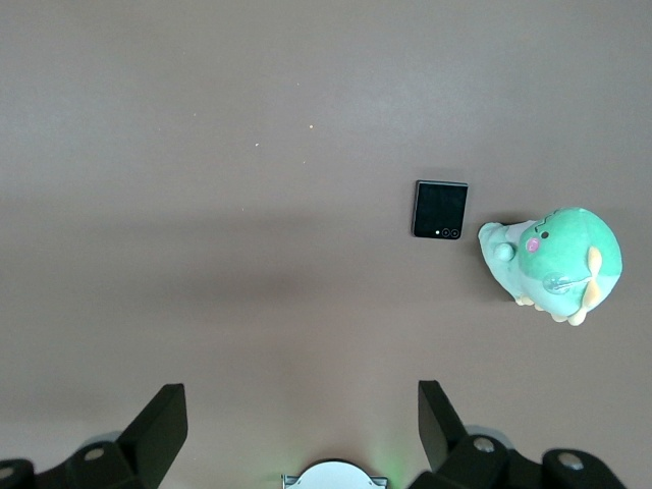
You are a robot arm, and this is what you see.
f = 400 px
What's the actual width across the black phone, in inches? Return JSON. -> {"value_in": 2.8}
